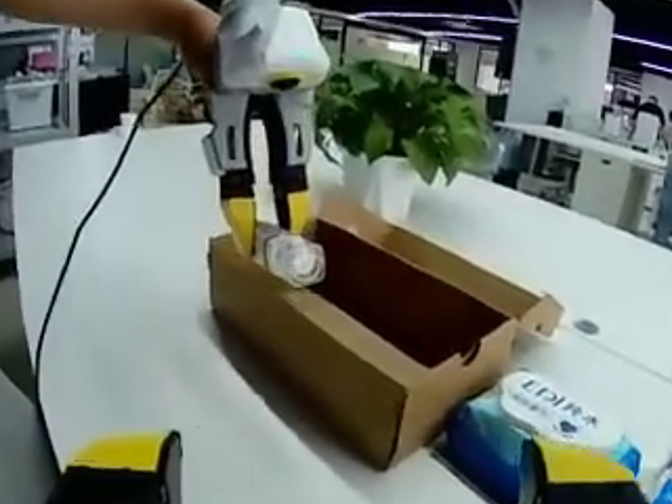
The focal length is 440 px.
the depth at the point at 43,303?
46.3 centimetres
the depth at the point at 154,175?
100.8 centimetres
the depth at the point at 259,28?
25.5 centimetres
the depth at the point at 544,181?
415.8 centimetres
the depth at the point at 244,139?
32.2 centimetres
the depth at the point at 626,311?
57.3 centimetres
